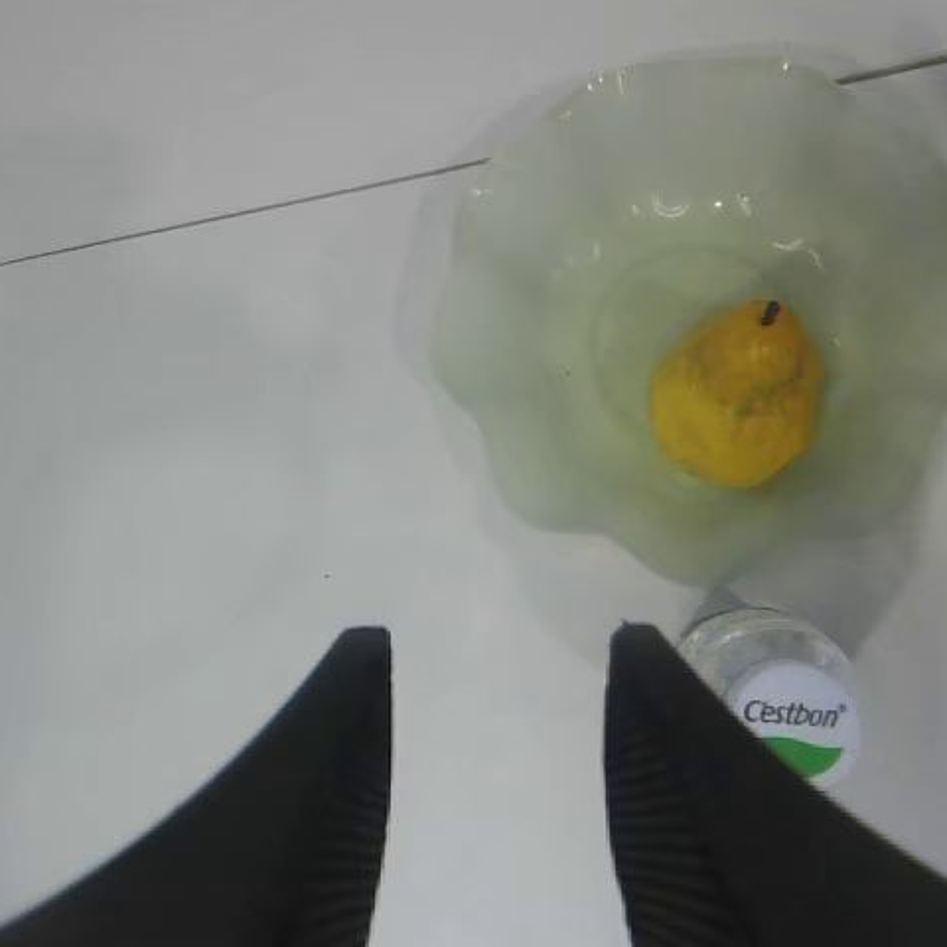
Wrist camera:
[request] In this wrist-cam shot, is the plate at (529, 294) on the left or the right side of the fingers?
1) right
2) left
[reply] 1) right
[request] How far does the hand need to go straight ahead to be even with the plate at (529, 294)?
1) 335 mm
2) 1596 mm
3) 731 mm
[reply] 1) 335 mm
